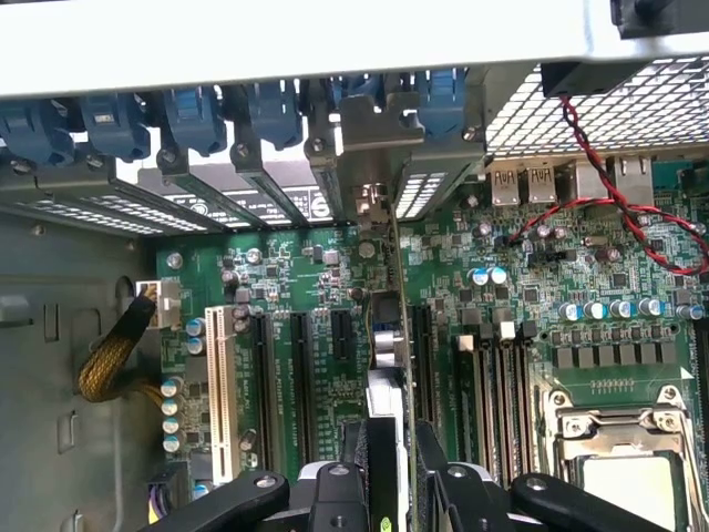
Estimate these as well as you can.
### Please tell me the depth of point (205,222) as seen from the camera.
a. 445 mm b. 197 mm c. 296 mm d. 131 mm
b

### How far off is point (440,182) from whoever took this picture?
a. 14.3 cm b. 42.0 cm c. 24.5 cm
a

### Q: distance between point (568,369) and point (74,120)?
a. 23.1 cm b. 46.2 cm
a

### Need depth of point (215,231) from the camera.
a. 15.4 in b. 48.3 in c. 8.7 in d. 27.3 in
c

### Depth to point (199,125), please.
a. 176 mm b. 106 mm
b

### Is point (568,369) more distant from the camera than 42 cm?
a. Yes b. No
b

